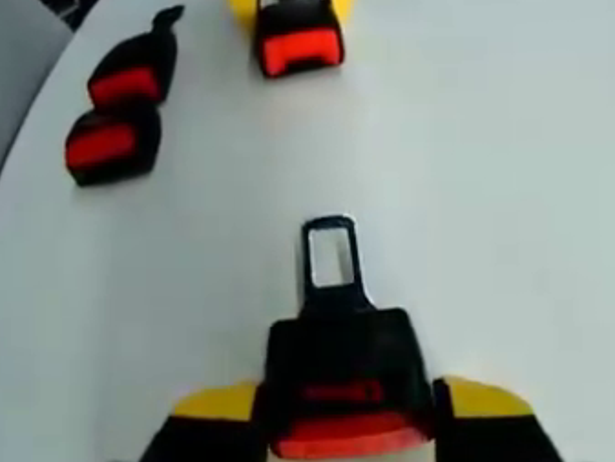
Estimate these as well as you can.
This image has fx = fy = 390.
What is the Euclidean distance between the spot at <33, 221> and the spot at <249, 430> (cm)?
19.0 centimeters
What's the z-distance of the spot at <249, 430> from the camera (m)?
0.081 meters
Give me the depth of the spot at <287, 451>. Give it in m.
0.102 meters
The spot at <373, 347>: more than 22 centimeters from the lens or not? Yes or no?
no
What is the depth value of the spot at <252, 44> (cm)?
24.7 centimeters
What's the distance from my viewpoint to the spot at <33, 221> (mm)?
187 millimeters
